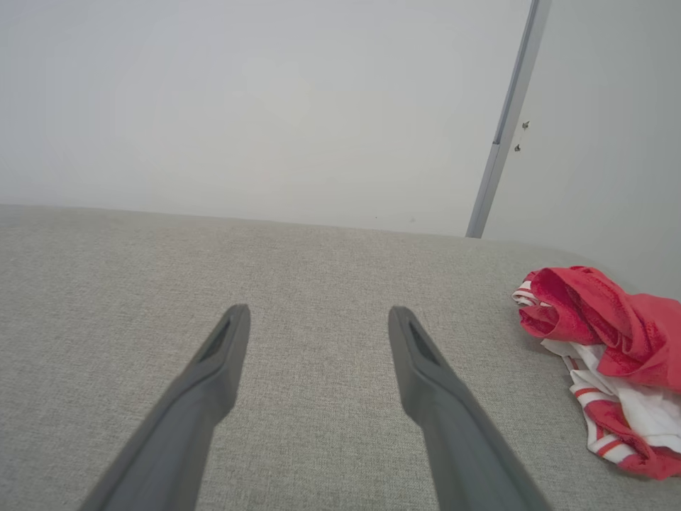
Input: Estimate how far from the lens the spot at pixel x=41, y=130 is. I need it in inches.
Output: About 21.8 in.
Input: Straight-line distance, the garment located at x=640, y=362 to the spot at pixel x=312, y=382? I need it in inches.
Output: About 8.0 in.
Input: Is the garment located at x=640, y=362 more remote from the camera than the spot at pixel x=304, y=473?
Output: Yes.
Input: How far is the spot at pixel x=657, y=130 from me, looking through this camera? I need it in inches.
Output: About 23.3 in.
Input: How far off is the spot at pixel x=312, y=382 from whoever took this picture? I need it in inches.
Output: About 8.9 in.
